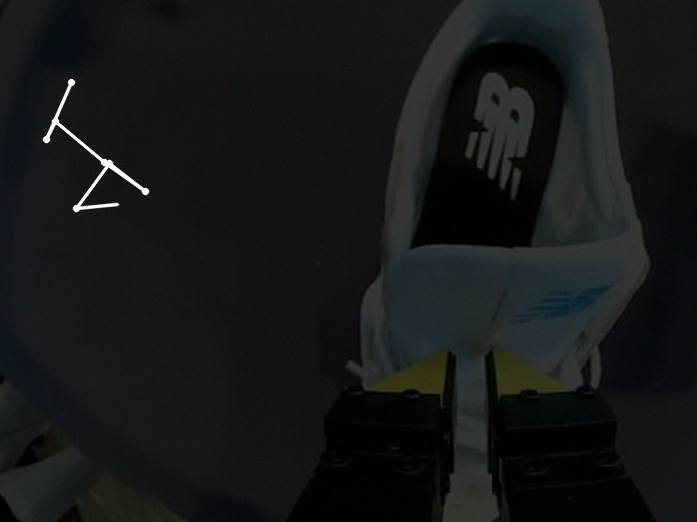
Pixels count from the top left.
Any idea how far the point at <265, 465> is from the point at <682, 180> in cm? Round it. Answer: 36 centimetres.
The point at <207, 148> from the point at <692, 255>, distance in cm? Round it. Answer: 34 centimetres.
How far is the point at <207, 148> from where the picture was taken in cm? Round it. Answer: 26 centimetres.
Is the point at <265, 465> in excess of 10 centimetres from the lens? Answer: Yep.
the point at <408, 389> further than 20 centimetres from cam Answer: Nope.
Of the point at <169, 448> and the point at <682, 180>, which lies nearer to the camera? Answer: The point at <682, 180>.
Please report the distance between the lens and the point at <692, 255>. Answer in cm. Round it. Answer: 19 centimetres.
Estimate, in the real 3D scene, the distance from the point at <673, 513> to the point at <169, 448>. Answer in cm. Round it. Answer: 42 centimetres.
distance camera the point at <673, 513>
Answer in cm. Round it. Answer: 21 centimetres.
